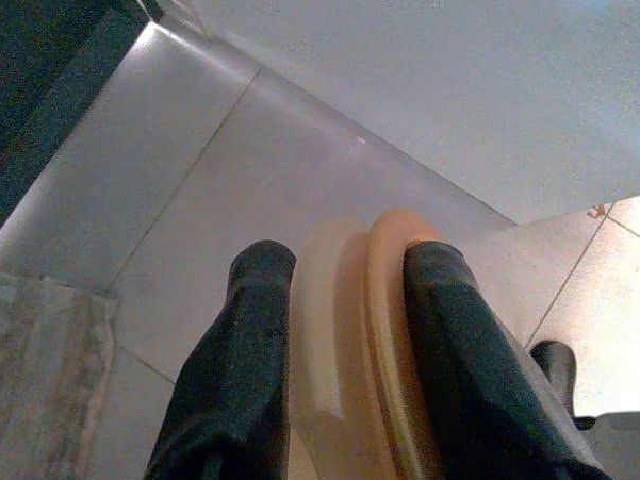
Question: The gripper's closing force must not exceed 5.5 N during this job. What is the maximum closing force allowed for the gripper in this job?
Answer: The maximum closing force allowed is 5.5 N.

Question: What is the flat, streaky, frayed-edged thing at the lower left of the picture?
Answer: A piece of mat or cloth

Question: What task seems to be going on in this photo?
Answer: A gripper seems to be holding or picking up a smooth, peach-coloured object with a rounded end.

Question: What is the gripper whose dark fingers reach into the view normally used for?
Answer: It is used for grasping and holding objects.

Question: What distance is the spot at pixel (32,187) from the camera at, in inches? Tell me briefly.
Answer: Around 27.3 inches.

